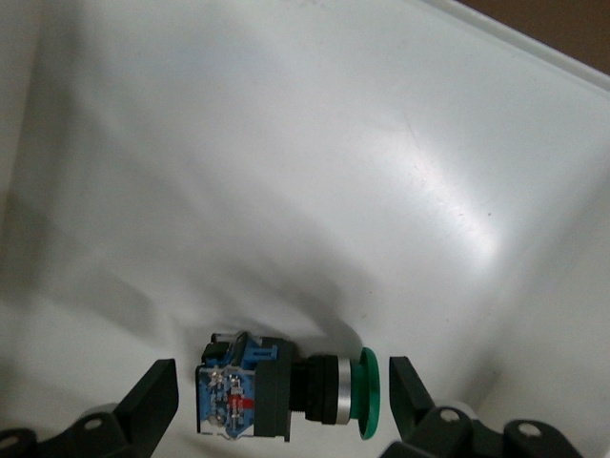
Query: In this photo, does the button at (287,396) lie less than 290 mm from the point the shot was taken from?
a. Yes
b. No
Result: a
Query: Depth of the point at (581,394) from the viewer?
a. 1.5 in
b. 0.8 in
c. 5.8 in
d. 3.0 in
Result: c
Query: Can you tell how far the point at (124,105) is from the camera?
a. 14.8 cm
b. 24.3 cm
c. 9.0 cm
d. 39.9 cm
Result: a
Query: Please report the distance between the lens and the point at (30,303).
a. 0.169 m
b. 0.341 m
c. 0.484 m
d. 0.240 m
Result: a
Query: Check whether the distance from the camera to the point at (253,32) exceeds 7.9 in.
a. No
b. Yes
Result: a
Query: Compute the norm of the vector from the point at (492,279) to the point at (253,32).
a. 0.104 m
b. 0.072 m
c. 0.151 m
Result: c
